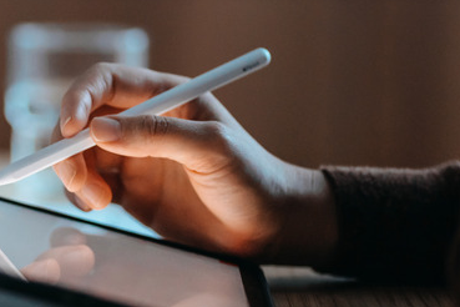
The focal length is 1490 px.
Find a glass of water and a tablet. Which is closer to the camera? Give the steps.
Glass of water: pixel (51, 80), depth ≈ 94.3 cm
Tablet: pixel (82, 265), depth ≈ 66.1 cm
Comparison: 66.1 < 94.3
Closer to the camera: tablet
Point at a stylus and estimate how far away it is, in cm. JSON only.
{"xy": [138, 110], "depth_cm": 75.2}
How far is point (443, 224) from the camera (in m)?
0.74
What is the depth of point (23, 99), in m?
0.94
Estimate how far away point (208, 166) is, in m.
0.72
